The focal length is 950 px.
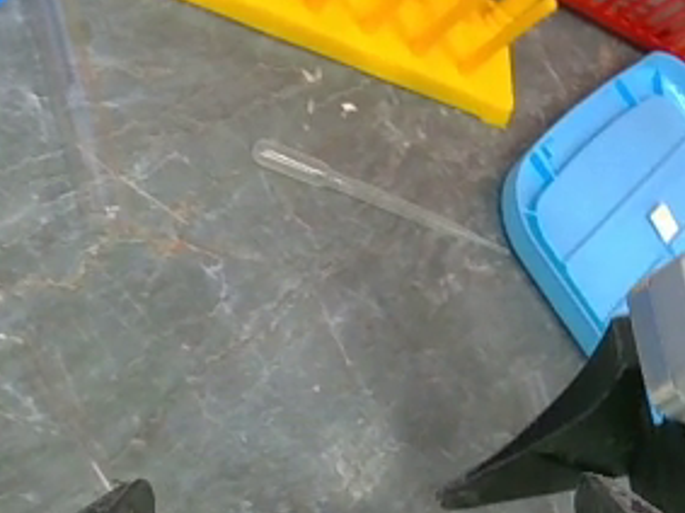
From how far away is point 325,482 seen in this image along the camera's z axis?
1.333ft

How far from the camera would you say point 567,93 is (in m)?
0.604

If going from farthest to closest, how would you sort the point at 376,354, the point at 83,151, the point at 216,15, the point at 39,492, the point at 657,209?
1. the point at 657,209
2. the point at 216,15
3. the point at 376,354
4. the point at 83,151
5. the point at 39,492

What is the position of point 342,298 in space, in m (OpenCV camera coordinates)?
(0.000, 0.021, 0.450)

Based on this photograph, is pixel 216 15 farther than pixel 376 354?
Yes

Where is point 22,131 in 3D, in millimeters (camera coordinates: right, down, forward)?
(-130, -49, 399)

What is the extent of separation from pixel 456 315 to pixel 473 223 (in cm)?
5.9

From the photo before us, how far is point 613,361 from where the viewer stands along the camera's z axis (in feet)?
1.022

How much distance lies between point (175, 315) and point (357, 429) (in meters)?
0.096

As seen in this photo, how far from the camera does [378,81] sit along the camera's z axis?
1.705ft

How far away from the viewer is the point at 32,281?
0.375 metres

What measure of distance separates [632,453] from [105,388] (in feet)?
0.666

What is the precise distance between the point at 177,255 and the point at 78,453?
98 mm

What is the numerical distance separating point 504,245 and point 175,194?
0.624 ft

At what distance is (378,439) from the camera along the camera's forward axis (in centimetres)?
43.0

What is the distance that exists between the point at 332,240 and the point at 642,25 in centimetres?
30.8

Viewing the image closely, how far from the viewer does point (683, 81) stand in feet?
2.140

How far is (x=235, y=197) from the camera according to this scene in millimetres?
442

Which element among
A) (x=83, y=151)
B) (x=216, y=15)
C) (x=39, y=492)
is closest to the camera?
(x=39, y=492)

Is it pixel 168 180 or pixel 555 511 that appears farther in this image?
pixel 555 511

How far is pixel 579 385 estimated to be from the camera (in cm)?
33.4

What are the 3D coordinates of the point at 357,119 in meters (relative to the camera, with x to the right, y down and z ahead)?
(0.008, -0.069, 0.500)

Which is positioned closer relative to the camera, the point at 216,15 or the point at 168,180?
the point at 168,180
